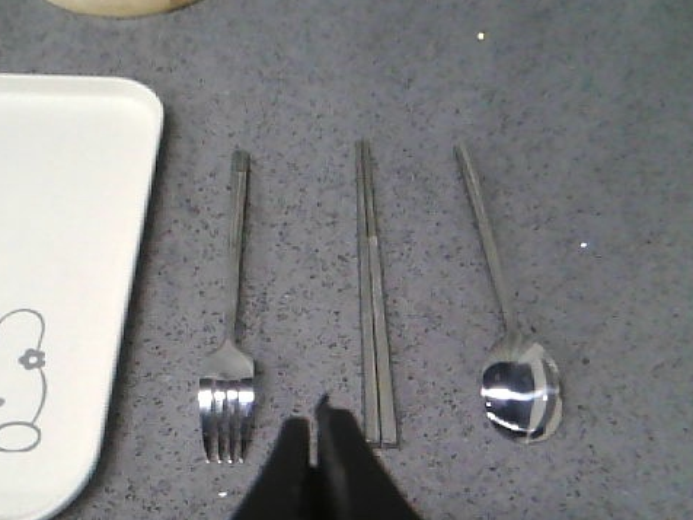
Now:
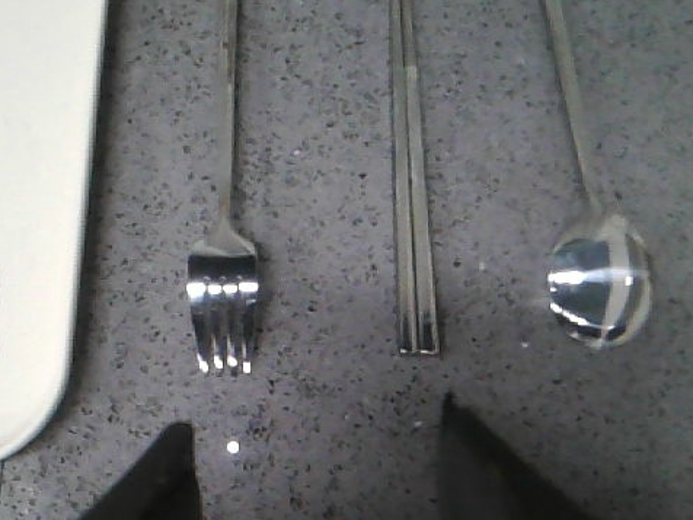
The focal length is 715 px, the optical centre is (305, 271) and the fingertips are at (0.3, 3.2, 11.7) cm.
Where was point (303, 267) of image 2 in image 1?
[289, 378]
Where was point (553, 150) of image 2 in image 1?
[482, 297]
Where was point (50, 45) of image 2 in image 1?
[103, 221]
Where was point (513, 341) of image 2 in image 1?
[456, 437]
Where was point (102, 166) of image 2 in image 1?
[136, 305]
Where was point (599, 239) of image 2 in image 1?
[521, 361]
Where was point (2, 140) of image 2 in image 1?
[60, 285]
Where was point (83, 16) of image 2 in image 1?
[130, 203]
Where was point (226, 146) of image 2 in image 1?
[232, 291]
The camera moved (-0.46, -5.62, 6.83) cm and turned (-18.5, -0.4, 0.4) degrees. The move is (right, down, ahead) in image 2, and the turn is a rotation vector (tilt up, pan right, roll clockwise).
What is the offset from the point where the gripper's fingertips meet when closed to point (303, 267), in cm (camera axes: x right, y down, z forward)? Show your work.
In image 1: (289, 378)
Lens distortion: small
Without the rotation = (289, 378) rotated by (18.5, 0.4, -0.4) degrees = (294, 145)
Disparity in y = 145 − 267 = -122 px
Pixels from centre = 145 − 271 = -126 px
Depth = (focal length × move down − pixels from centre × move ahead) / disparity = (715 × (-5.62) − (-126) × 6.83) / (-122) = (-4018.3 − (-860.58)) / (-122) = -3157.72 / (-122) = 25.9 cm
Right of the camera = (x − centre x) × depth / focal length = (303 − 305) × 25.9 / 715 = -0.1 cm
Down from the camera = (y − centre y) × depth / focal length = (267 − 271) × 25.9 / 715 = -0.1 cm
Offset = (right, down, depth) − fingertips = (-0.1, -0.1, 25.9) − (0.3, 3.2, 11.7) = (-0.4, -3.3, 14.2) cm
Between the fingers? no
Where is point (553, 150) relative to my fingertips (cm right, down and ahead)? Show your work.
In image 1: (482, 297)
Lens distortion: small
Without the rotation = (482, 297) rotated by (18.5, 0.4, -0.4) degrees = (494, 59)
Disparity in y = 59 − 150 = -91 px
Pixels from centre = 59 − 271 = -212 px
Depth = (focal length × move down − pixels from centre × move ahead) / disparity = (715 × (-5.62) − (-212) × 6.83) / (-91) = (-4018.3 − (-1447.96)) / (-91) = -2570.34 / (-91) = 28.2 cm
Right of the camera = (x − centre x) × depth / focal length = (553 − 305) × 28.2 / 715 = 9.8 cm
Down from the camera = (y − centre y) × depth / focal length = (150 − 271) × 28.2 / 715 = -4.8 cm
Offset = (right, down, depth) − fingertips = (9.8, -4.8, 28.2) − (0.3, 3.2, 11.7) = (9.5, -8.0, 16.5) cm
Between the fingers? no
